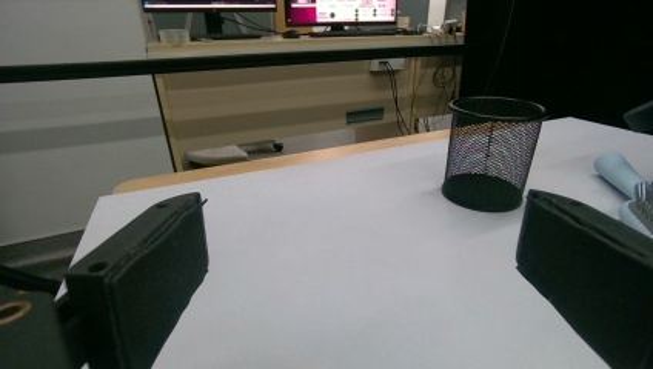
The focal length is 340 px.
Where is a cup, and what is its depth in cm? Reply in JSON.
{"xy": [495, 122], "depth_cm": 29.6}
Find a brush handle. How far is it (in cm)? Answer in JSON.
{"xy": [613, 166], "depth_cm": 37.9}
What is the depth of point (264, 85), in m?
1.403
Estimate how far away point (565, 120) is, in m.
0.634
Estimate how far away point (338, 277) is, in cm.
25.2
